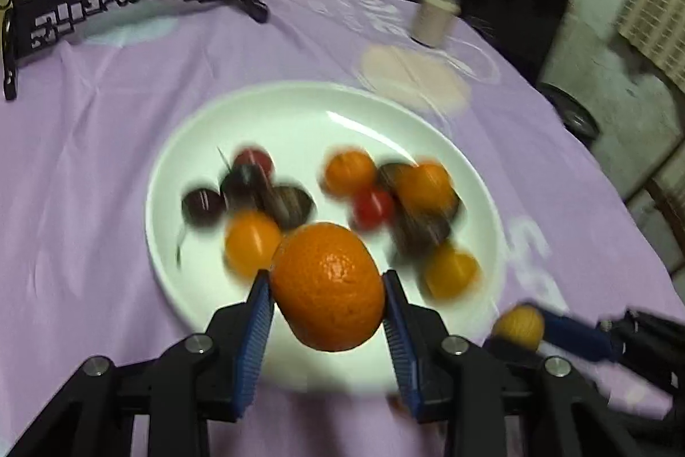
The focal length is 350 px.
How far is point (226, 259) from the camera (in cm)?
21.8
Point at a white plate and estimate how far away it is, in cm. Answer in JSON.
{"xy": [298, 123], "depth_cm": 30.7}
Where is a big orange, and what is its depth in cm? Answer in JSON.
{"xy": [326, 283], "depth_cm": 9.8}
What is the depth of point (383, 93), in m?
0.396
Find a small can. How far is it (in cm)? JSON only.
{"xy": [438, 10], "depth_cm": 47.2}
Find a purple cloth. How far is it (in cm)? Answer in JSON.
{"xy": [56, 283], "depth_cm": 17.9}
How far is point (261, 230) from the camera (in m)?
0.202
